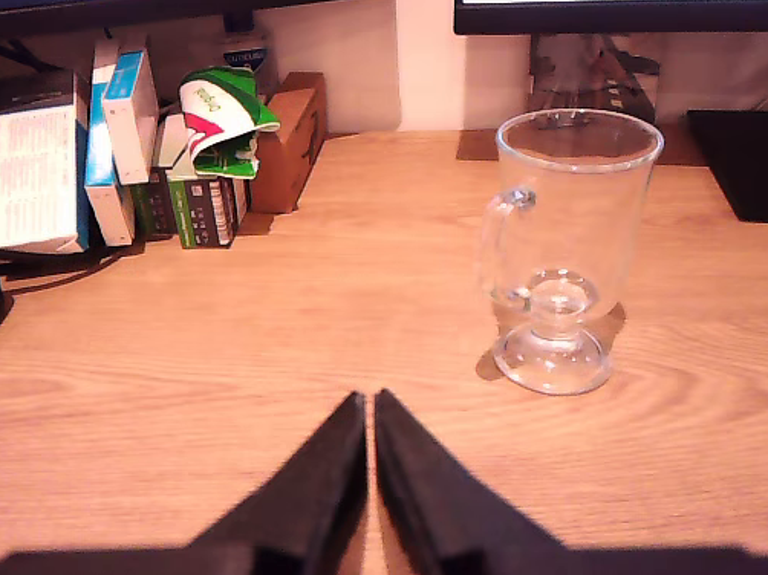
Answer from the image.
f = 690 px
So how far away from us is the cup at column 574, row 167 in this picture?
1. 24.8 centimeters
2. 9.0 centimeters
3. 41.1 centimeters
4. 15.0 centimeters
1.
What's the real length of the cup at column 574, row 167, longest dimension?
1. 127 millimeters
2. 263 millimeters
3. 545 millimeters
1.
